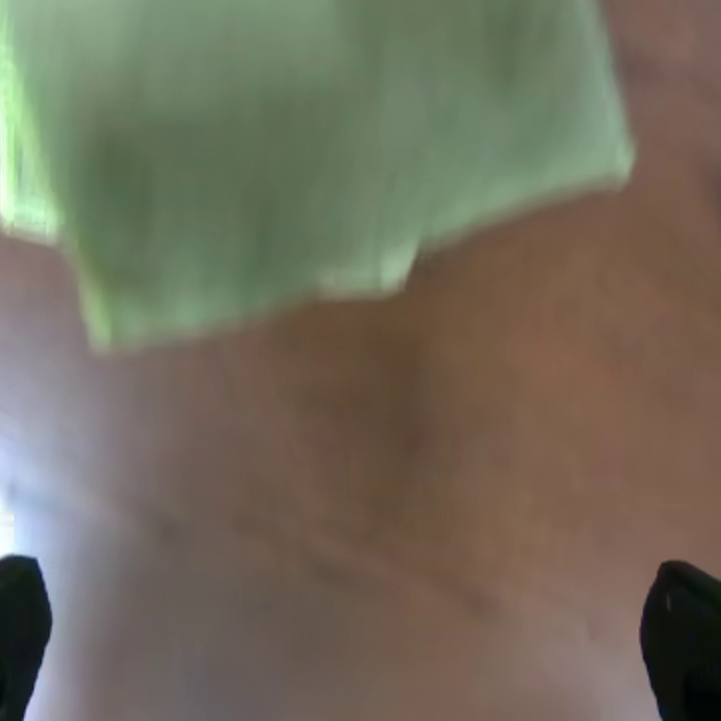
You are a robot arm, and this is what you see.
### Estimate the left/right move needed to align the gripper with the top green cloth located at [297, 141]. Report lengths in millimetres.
10 left

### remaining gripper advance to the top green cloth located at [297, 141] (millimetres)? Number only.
100

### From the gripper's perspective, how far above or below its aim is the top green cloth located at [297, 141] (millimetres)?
50 up

